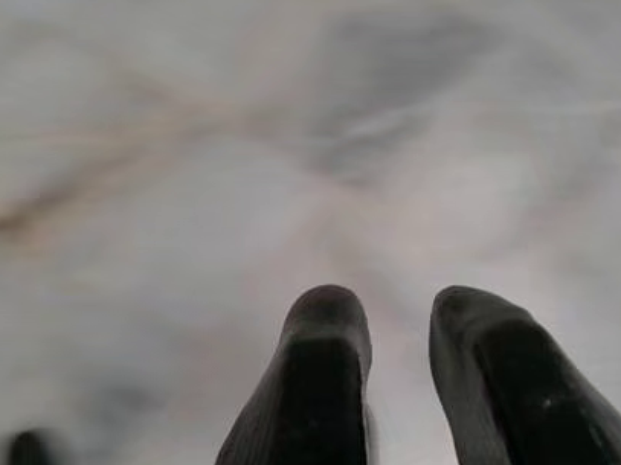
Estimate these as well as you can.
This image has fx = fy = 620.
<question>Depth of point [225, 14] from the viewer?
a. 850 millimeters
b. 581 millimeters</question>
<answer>a. 850 millimeters</answer>
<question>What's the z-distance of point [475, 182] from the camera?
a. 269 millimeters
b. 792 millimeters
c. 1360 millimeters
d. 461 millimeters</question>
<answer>b. 792 millimeters</answer>
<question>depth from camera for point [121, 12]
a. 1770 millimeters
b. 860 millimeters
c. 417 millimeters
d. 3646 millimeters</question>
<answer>b. 860 millimeters</answer>
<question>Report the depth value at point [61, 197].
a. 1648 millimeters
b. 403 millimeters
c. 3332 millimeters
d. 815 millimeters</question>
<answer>d. 815 millimeters</answer>
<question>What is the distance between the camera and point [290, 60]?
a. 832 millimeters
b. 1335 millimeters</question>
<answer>a. 832 millimeters</answer>
